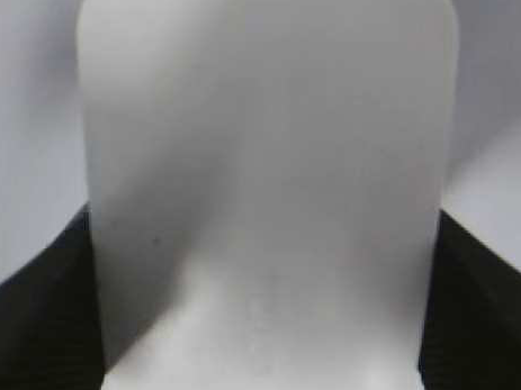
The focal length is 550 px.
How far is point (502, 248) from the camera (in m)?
0.163
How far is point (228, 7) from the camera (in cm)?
8.8
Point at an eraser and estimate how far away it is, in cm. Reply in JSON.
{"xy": [263, 164], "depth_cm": 9.3}
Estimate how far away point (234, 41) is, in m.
0.089
